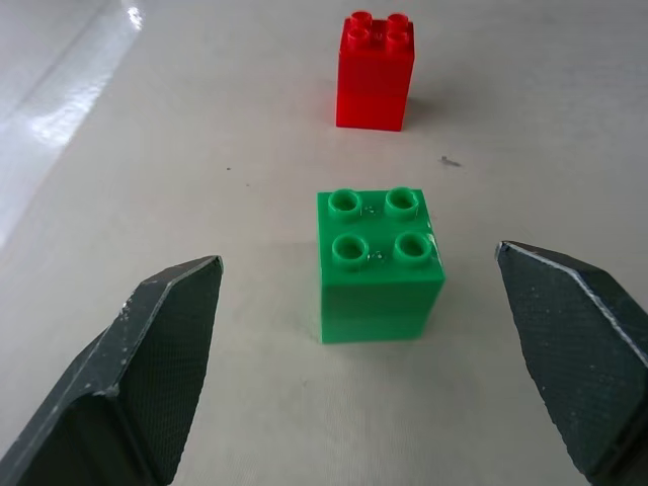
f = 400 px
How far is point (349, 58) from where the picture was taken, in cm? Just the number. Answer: 16.2
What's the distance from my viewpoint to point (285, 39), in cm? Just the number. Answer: 22.6
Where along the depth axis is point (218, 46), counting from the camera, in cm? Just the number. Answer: 22.1
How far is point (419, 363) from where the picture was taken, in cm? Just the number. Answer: 11.7
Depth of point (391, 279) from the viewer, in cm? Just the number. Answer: 9.8
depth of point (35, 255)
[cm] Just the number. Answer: 13.7
